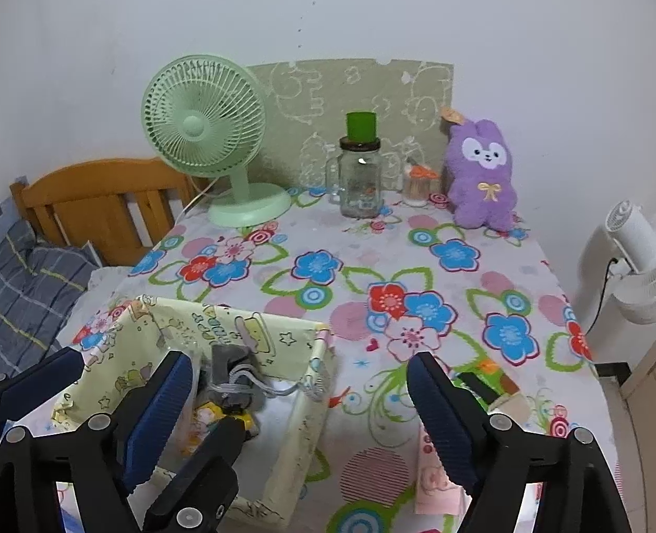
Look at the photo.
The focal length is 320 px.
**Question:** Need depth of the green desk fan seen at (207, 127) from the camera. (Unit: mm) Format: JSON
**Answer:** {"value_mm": 425}

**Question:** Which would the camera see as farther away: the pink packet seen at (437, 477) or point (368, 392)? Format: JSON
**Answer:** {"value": "point (368, 392)"}

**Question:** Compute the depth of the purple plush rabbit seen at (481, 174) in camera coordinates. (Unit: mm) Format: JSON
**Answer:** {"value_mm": 508}

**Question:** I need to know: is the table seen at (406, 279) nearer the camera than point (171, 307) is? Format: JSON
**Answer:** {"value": false}

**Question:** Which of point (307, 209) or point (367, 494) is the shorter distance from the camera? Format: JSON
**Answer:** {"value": "point (367, 494)"}

